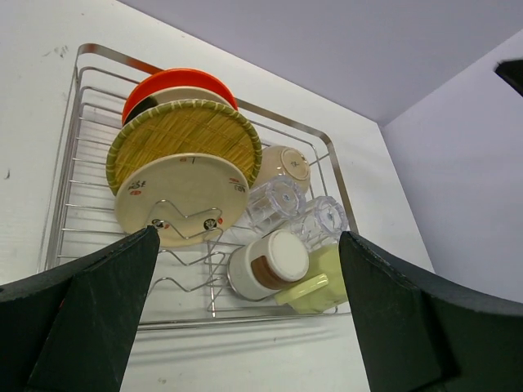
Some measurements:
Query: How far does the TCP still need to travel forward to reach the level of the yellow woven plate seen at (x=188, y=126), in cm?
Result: 19.5 centimetres
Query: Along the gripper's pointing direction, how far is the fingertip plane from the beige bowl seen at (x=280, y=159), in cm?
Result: 28.1 centimetres
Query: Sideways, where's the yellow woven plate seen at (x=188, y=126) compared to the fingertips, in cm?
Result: left: 7.4 centimetres
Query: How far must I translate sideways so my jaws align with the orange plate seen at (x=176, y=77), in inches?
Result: left: 3.7 inches
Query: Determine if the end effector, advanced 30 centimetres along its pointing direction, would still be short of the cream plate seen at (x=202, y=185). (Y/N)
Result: N
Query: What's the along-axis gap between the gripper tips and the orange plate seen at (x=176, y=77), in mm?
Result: 263 millimetres
